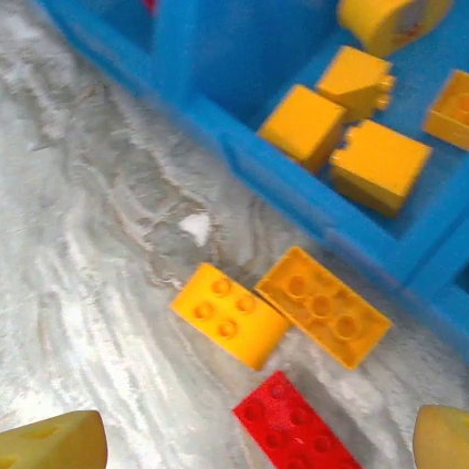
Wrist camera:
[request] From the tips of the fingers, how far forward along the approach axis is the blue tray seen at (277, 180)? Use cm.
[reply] 13.7cm.
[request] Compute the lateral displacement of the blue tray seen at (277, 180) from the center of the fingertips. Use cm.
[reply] I'd say 1.0cm to the right.
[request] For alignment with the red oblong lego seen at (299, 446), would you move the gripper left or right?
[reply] From what I can see, right.
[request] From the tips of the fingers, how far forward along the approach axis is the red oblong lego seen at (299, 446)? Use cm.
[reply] Still 7.8cm.
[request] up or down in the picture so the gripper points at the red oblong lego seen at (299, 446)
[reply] It has to go down to point at the red oblong lego seen at (299, 446).
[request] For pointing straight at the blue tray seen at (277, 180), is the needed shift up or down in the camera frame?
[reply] Up, toward the blue tray seen at (277, 180).
